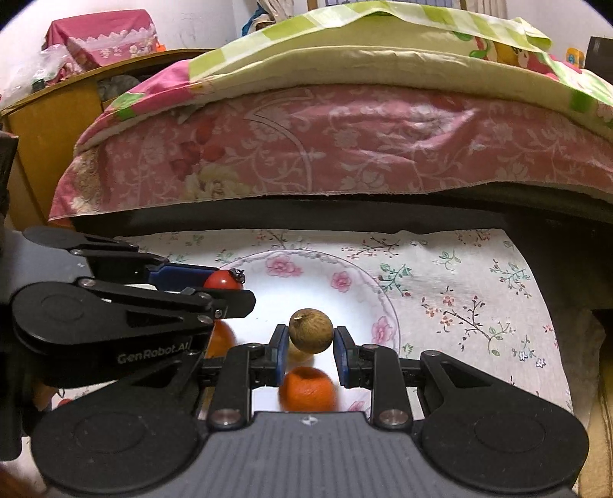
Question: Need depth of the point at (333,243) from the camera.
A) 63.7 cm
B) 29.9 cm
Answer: B) 29.9 cm

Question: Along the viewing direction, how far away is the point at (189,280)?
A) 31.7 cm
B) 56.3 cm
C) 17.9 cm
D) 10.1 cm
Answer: C) 17.9 cm

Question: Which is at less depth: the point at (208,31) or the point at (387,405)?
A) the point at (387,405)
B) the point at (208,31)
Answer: A) the point at (387,405)

